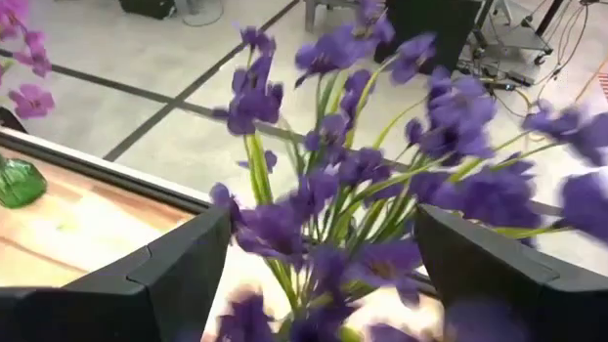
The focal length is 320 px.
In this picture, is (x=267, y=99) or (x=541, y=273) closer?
(x=541, y=273)

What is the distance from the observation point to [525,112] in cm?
215.0

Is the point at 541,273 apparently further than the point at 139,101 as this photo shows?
No

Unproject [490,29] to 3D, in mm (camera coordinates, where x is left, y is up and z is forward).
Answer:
(-1600, 1214, 2702)

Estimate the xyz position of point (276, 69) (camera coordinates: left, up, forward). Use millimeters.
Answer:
(208, 752, 2347)

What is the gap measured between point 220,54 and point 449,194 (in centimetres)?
260.3

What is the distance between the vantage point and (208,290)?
0.279ft

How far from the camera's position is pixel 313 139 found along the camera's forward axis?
184mm

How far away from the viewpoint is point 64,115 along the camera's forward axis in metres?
1.925

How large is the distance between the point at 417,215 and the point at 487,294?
3.5cm

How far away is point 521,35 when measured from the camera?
8.733 ft

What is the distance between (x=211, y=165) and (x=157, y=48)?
1.437 m

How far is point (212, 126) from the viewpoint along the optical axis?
6.269 feet

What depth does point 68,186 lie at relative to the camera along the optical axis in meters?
0.506

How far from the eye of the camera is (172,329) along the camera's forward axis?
65 millimetres

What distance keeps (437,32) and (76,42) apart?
2794mm

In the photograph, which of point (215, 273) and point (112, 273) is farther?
point (215, 273)
